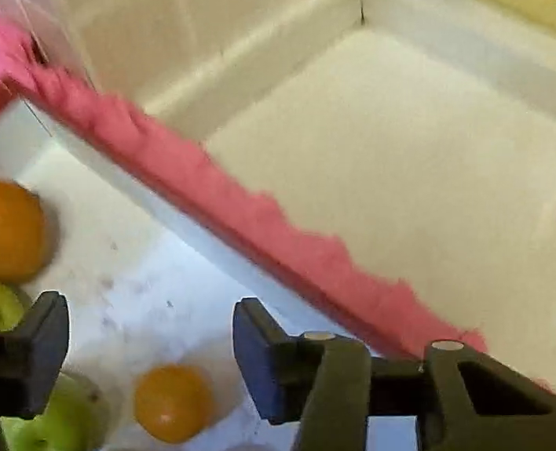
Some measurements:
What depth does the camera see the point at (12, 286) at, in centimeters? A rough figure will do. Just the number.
31
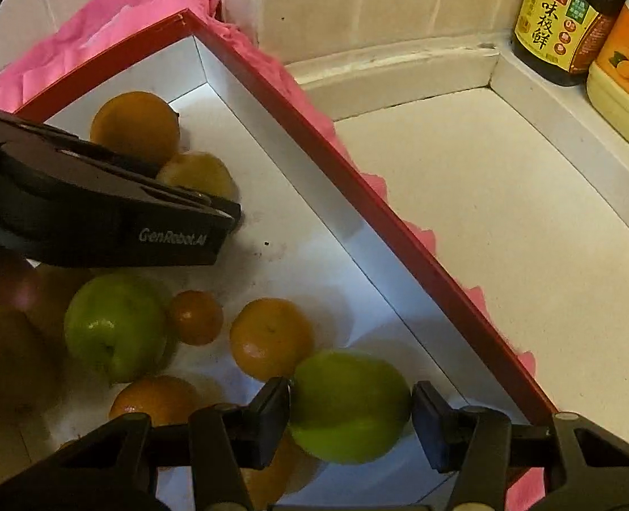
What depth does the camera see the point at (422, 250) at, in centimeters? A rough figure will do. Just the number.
15
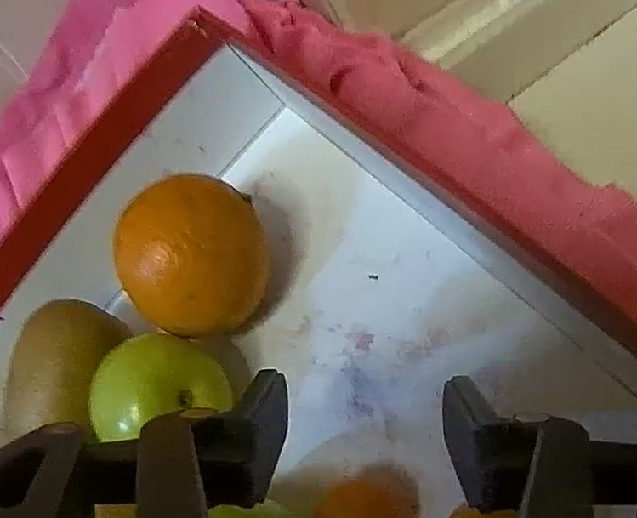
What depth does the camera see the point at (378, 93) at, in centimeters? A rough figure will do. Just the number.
23
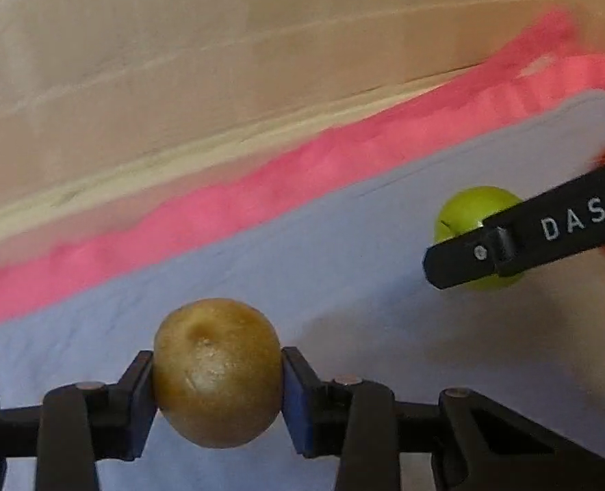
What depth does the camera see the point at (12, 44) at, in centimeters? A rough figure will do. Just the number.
26
